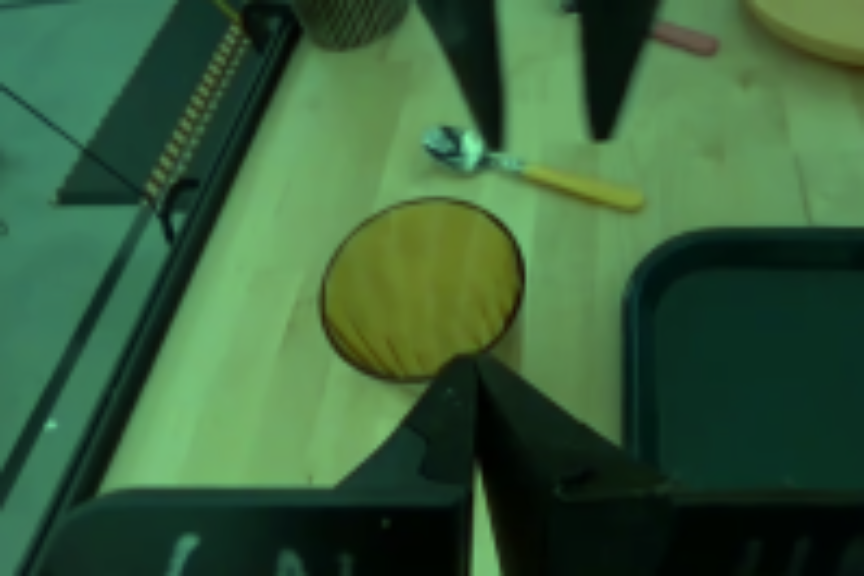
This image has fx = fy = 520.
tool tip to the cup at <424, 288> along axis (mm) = 139
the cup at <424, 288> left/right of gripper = left
